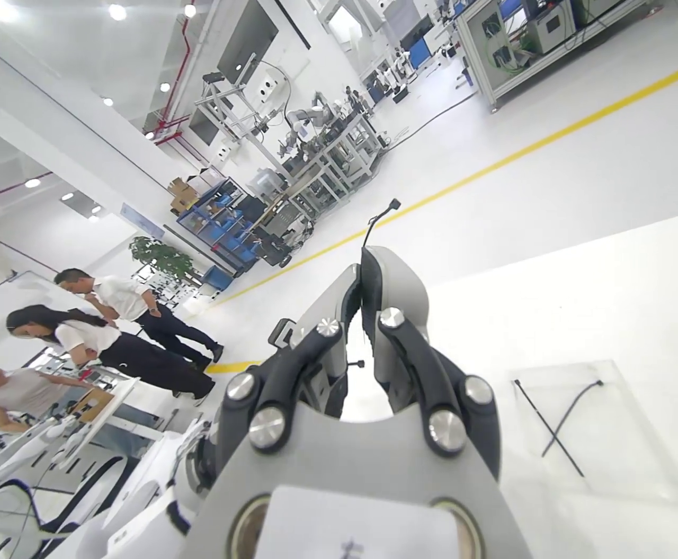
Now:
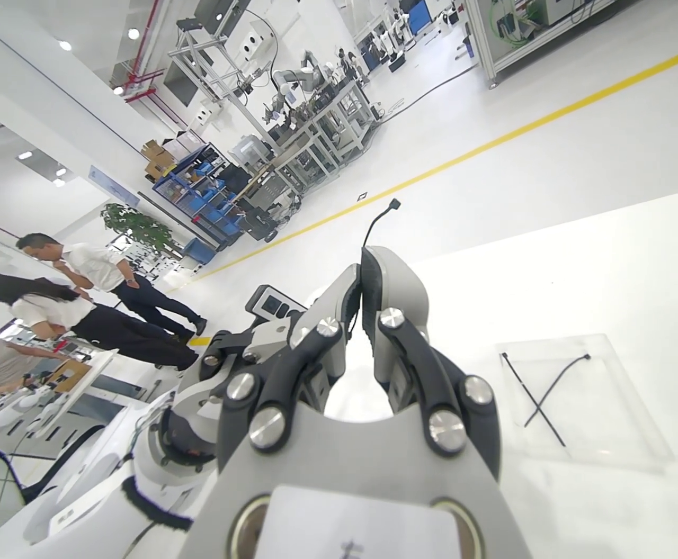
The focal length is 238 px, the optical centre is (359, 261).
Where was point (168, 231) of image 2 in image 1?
[189, 260]
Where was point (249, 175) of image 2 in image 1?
[265, 204]
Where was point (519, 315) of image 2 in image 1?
[530, 341]
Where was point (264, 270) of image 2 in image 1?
[278, 295]
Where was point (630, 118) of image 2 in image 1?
[634, 133]
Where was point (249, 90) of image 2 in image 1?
[265, 129]
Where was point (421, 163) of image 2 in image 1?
[429, 186]
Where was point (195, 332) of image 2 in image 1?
[212, 359]
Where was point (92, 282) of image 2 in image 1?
[118, 313]
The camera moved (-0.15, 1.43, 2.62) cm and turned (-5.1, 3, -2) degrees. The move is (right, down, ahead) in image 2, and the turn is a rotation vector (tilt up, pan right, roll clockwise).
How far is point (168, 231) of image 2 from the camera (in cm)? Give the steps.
In image 1: (189, 260)
Lens distortion: small
Without the rotation = (189, 260) rotated by (5.1, -3, 2) degrees = (169, 232)
Parallax in x = 169 - 168 = 1 px, too small to triangulate
Estimated depth ≈ 453.4 cm
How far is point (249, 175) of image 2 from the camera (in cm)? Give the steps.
In image 1: (265, 204)
Lens distortion: small
Without the rotation = (265, 204) rotated by (5.1, -3, 2) degrees = (250, 176)
Parallax in x = 250 - 249 = 1 px, too small to triangulate
Estimated depth ≈ 397.6 cm
